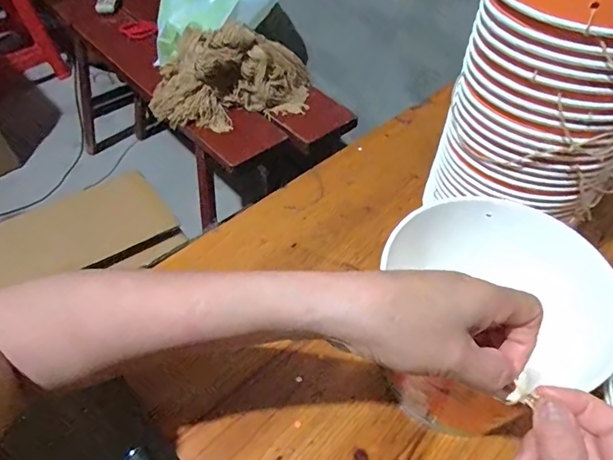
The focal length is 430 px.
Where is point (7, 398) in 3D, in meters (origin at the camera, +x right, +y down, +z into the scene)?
(-0.159, 0.090, 0.226)

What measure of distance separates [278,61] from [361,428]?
82.9 centimetres

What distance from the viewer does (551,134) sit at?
0.348 meters

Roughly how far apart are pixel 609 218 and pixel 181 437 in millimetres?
533

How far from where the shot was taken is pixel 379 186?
1.814 ft

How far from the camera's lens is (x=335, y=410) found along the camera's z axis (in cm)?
36.8

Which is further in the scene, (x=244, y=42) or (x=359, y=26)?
(x=359, y=26)

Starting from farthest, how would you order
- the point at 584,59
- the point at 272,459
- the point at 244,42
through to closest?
the point at 244,42, the point at 272,459, the point at 584,59

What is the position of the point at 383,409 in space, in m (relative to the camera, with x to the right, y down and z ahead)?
(0.067, 0.158, 0.371)

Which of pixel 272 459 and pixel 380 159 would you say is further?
pixel 380 159

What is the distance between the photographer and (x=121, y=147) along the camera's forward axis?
1642mm

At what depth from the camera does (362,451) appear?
0.346 meters

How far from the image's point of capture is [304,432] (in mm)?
357

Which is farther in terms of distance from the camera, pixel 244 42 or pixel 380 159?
pixel 244 42

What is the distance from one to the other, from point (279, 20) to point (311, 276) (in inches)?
40.68

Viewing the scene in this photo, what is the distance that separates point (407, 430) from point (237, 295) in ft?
0.751

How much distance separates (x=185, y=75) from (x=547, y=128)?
0.773 m

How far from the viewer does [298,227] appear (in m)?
0.503

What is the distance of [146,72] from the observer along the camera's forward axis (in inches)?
58.65

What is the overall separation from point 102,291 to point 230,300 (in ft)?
0.264

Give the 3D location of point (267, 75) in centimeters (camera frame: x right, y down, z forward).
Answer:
(-8.5, -34.2, 95.6)

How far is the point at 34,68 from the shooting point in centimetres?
178.6

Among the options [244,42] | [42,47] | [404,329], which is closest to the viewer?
[404,329]
